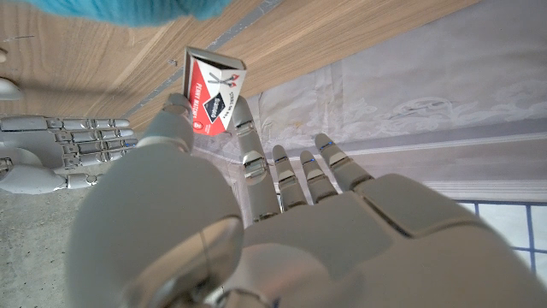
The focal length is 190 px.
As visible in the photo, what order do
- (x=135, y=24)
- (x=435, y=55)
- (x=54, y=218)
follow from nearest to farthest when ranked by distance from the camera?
(x=135, y=24)
(x=435, y=55)
(x=54, y=218)

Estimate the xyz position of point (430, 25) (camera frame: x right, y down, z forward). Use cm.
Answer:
(30.1, -22.9, 35.5)

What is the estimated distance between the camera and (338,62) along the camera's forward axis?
1.486ft

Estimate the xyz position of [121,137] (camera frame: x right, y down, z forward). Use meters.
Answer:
(-0.305, -0.041, 0.394)

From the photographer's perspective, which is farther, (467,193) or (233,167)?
(233,167)

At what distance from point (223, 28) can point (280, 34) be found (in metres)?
0.094

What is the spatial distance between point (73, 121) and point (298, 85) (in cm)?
47.8

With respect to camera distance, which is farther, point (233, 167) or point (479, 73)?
point (233, 167)

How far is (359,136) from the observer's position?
16.87 inches

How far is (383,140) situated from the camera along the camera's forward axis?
0.402m

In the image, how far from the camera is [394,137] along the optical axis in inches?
15.36

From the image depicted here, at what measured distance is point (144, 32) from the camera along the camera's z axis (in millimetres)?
258

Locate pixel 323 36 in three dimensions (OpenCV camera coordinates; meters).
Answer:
(0.097, -0.200, 0.339)

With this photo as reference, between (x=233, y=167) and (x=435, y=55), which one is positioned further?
(x=233, y=167)

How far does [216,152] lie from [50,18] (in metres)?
0.535

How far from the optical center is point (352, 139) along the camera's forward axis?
43.8 centimetres

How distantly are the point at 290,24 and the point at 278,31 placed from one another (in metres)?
0.022

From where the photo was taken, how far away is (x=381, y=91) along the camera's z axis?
0.402 m

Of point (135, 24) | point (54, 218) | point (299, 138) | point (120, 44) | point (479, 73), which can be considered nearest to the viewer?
point (135, 24)

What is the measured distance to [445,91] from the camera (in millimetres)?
346

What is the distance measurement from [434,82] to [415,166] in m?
0.146

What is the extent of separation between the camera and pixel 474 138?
32.6 cm

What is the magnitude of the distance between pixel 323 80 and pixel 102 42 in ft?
1.395
